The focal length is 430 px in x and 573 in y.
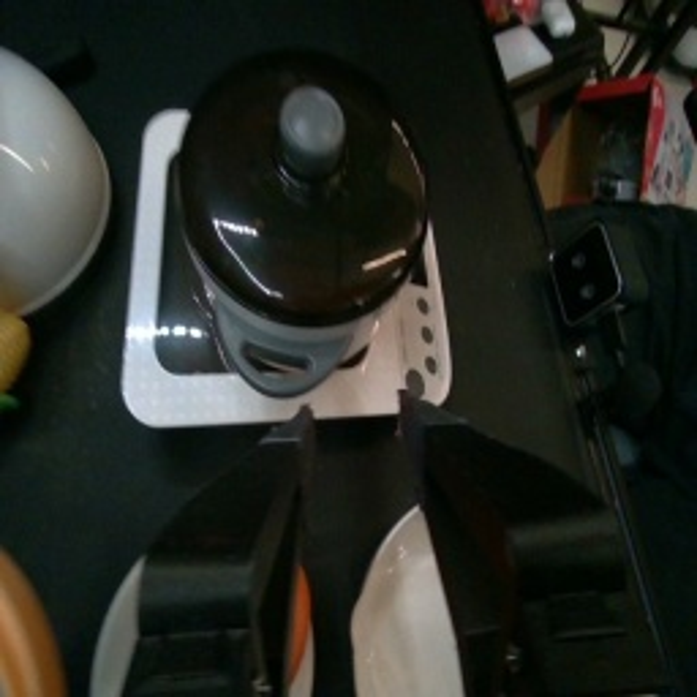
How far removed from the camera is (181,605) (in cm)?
6.8

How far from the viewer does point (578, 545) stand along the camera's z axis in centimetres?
7.2

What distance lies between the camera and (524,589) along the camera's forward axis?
71 mm

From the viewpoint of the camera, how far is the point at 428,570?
0.253 meters

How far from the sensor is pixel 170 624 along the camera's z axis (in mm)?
68

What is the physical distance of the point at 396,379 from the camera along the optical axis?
0.840 feet

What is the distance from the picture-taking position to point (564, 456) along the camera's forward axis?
0.293m
